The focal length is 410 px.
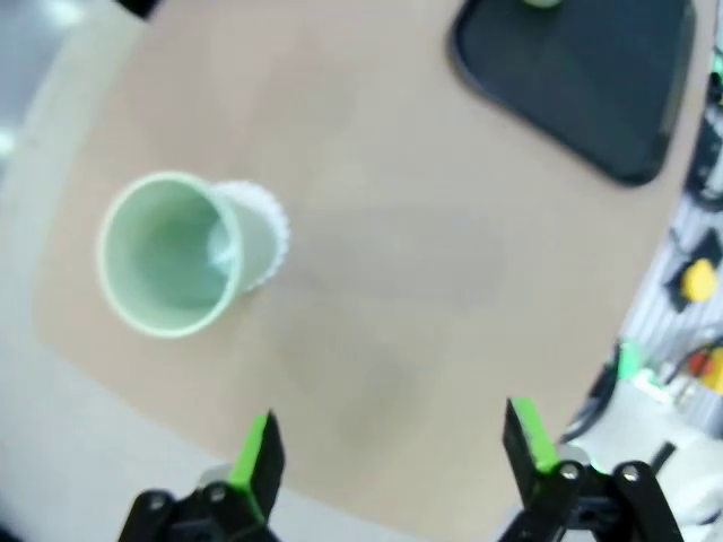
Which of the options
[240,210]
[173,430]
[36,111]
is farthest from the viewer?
[36,111]

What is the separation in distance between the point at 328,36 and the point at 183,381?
1.185 feet

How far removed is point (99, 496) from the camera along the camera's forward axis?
52.71 inches

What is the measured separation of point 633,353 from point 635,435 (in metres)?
0.148

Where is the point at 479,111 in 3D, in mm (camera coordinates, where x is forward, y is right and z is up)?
(347, 109, 152)

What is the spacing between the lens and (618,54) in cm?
33.3

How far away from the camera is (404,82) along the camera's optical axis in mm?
344

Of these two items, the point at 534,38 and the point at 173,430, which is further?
the point at 173,430

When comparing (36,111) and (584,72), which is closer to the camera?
(584,72)

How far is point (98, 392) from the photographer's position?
127.2 cm

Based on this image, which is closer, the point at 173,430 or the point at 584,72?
the point at 584,72

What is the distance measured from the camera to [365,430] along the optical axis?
0.385m

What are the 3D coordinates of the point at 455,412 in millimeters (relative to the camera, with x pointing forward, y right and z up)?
(384, 93, -133)

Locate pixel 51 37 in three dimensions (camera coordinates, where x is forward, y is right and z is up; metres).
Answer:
(1.097, -1.245, 0.964)

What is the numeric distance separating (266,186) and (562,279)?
0.292 metres

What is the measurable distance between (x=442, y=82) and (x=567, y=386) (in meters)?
0.326

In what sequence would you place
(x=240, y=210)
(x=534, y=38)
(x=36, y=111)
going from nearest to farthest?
(x=240, y=210) → (x=534, y=38) → (x=36, y=111)

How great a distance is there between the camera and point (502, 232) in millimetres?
362

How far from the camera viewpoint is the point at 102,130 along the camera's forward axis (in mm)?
348

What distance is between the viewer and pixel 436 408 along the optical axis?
38.3 centimetres

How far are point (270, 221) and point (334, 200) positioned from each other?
0.196 feet

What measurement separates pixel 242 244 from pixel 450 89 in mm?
251

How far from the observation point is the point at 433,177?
1.166ft
